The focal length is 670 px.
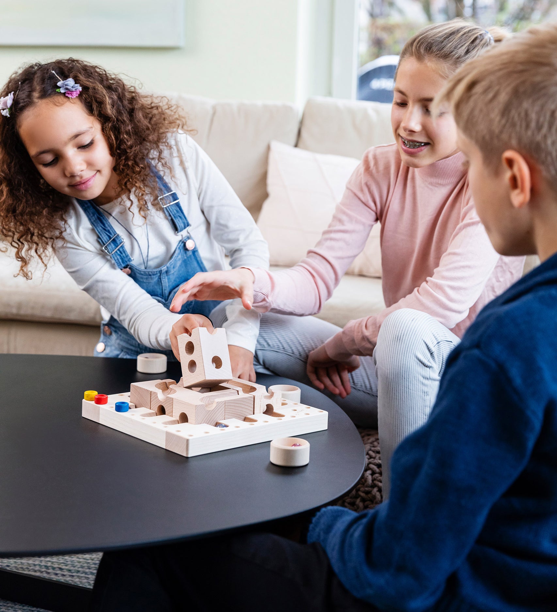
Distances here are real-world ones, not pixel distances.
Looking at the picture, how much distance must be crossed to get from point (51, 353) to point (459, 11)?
2047mm

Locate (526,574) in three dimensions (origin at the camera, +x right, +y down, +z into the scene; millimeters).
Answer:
(211, 228, 567)

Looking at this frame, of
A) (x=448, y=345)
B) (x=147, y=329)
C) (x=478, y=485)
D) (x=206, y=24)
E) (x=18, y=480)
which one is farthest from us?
(x=206, y=24)

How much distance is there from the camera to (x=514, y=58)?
1.93 feet

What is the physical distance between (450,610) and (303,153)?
181cm

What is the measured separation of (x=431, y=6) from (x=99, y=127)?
1891 millimetres

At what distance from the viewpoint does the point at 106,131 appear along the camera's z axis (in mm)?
1321

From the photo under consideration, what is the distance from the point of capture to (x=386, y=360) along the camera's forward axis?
1.00 metres

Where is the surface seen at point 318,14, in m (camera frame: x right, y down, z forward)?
(0.16, -1.19, 2.73)

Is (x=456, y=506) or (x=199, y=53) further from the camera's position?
(x=199, y=53)

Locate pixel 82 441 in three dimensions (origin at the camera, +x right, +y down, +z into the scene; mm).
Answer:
(-244, 169, 832)

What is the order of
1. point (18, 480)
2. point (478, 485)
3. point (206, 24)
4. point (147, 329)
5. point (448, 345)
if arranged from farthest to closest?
point (206, 24) → point (147, 329) → point (448, 345) → point (18, 480) → point (478, 485)

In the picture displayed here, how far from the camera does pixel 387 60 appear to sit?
2797mm

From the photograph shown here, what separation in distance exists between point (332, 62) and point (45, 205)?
1.76 metres

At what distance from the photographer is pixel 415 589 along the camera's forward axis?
1.82ft

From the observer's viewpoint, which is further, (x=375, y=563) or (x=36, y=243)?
(x=36, y=243)

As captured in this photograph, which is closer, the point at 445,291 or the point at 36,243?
the point at 445,291

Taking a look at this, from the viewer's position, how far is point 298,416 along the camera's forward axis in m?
0.88

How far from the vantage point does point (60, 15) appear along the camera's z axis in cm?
262

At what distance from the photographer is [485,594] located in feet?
1.89

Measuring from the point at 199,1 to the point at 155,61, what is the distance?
0.28 m

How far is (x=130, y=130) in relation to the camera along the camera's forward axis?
53.4 inches

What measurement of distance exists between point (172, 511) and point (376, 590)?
8.2 inches
